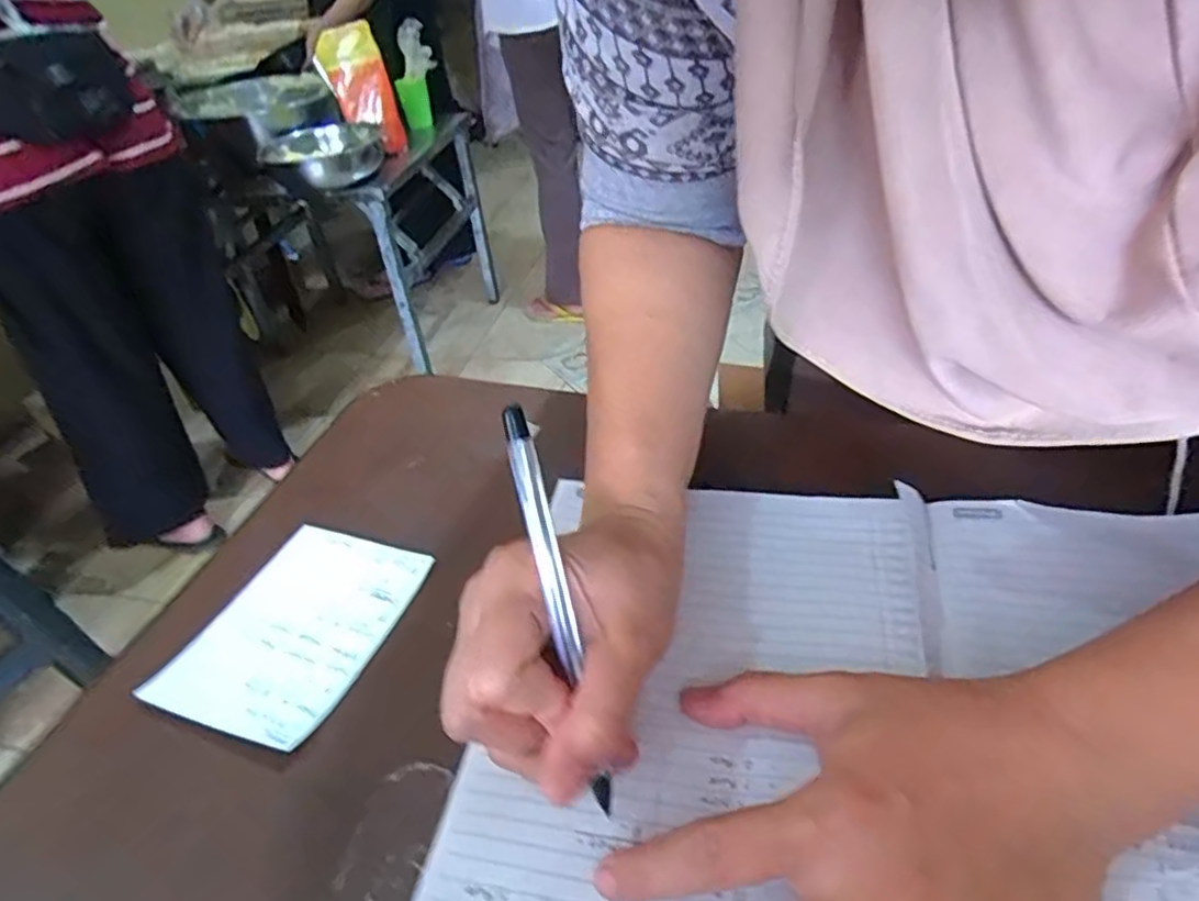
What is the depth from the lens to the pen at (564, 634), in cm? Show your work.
Edges: (510, 403), (611, 815)
Physical size across the view ≈ 13.8 cm
Size in pixels = √((611 - 510)² + (815 - 403)²) = 424 px
Focal length ≈ 700 px
Depth = focal length × physical size / size in pixels = 700 × 13.8 / 424 = 22.8 cm
